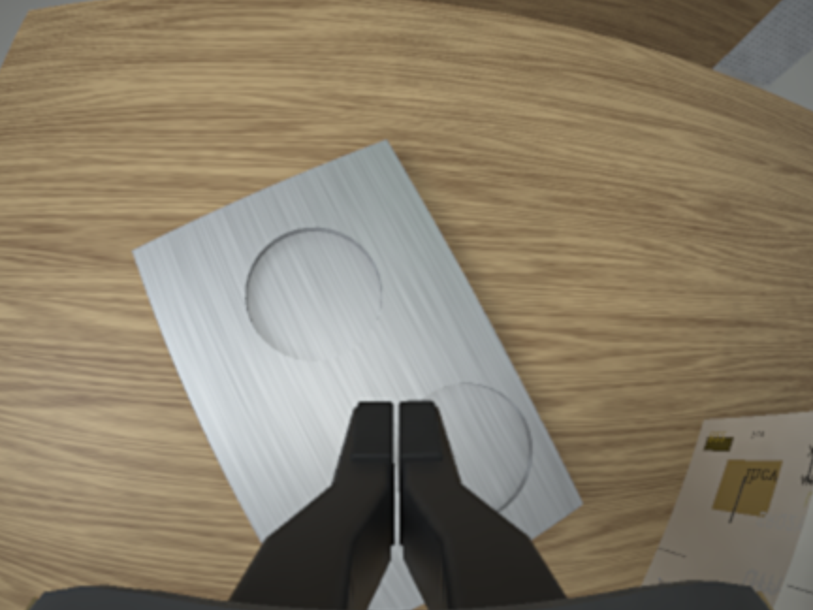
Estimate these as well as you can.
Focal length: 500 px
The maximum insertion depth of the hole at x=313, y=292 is 0.5 cm.
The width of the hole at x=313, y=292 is 5.2 cm.
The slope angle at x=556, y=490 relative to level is 0 deg.
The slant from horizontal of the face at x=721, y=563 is 90 deg.
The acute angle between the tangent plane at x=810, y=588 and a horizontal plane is 0 deg.
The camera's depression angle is 75 deg.
